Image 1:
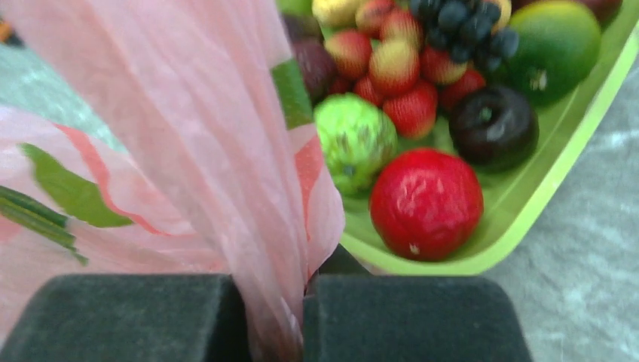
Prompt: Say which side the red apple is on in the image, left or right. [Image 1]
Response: right

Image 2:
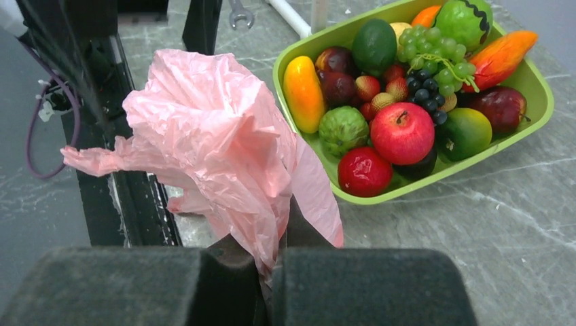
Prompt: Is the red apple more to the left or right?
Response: right

